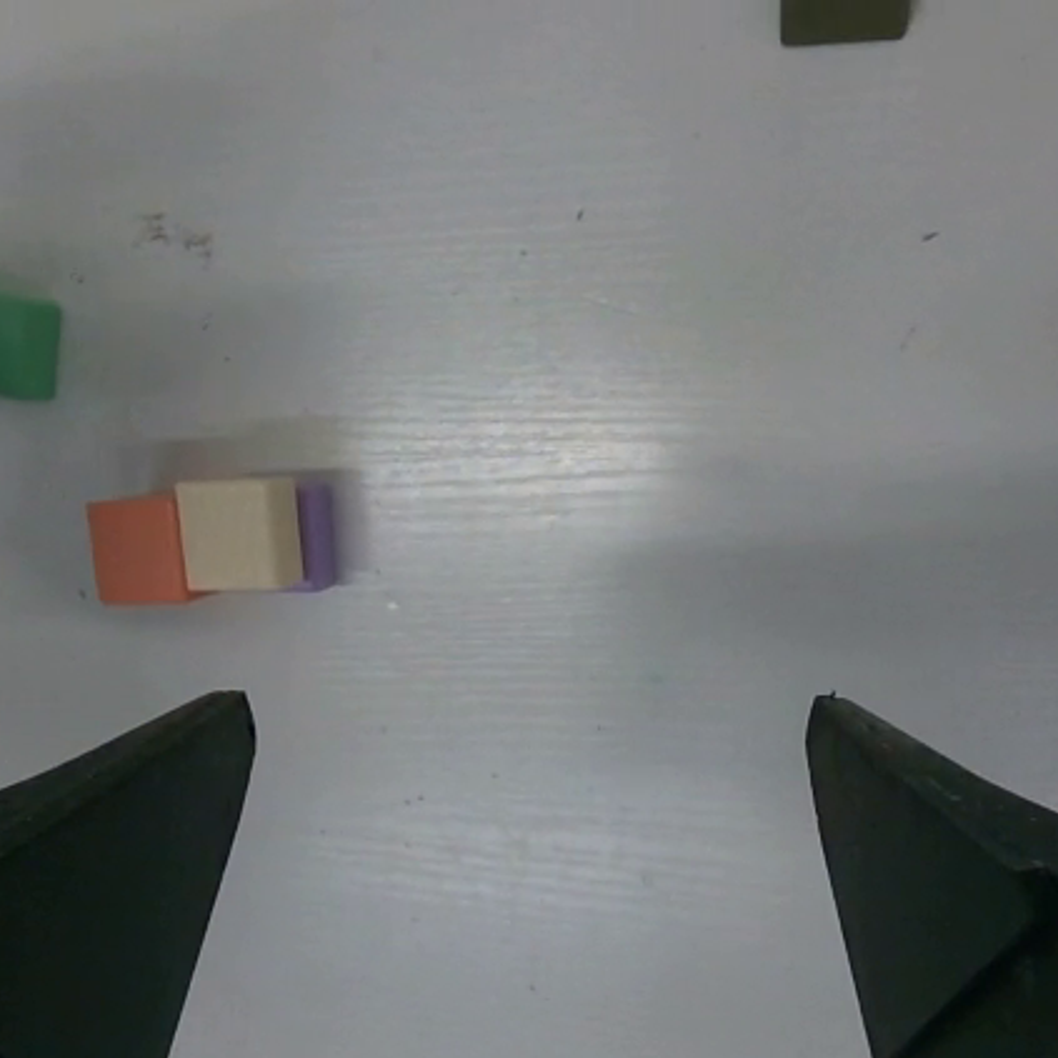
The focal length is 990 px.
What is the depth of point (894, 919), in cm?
11.0
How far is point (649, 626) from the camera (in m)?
0.27
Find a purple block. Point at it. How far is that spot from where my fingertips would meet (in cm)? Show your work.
Where the fingertips would meet: pixel (523, 719), depth ≈ 14.9 cm
Purple block: pixel (316, 498), depth ≈ 27.9 cm
Ahead = object depth - fingertip depth = 27.9 - 14.9 = 13.0 cm
Right of the fingertips ≈ -6.4 cm
Down from the fingertips ≈ -4.6 cm
Total distance = √(ahead² + right² + down²) = √(13.0² + (-6.4)² + (-4.6)²) = 15.2 cm
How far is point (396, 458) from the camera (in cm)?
27.7
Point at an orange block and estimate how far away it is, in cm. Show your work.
Position in the image: (136, 551)
Edge pixels: (138, 496), (153, 605)
Span in pixels = √((153 - 138)² + (605 - 496)²) = 110 px
True span ≈ 3.0 cm
Depth = focal length × true span / span in pixels = 990 × 3.0 / 110 = 27.0 cm
